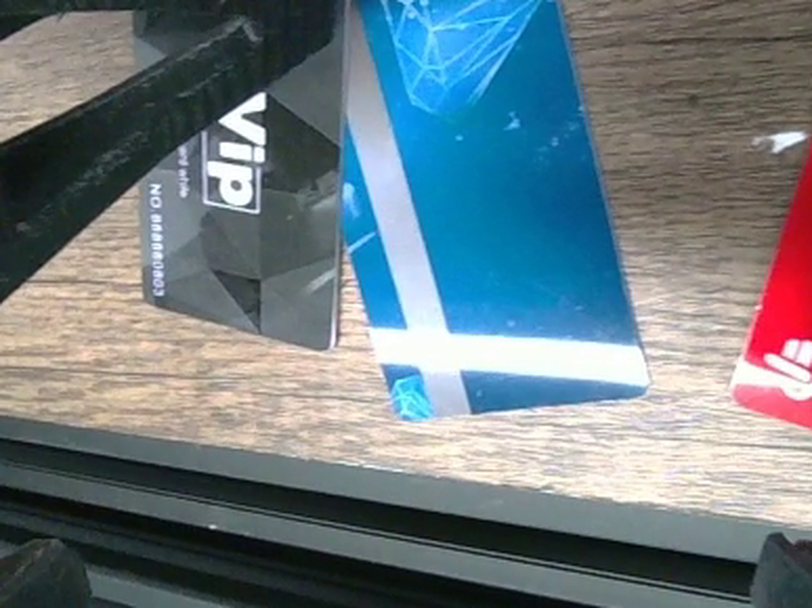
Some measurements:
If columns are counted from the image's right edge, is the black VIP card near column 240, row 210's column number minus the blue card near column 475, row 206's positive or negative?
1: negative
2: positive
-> 2
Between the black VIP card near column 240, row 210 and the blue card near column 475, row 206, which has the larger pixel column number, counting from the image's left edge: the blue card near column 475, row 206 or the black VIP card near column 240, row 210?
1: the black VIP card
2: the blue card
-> 2
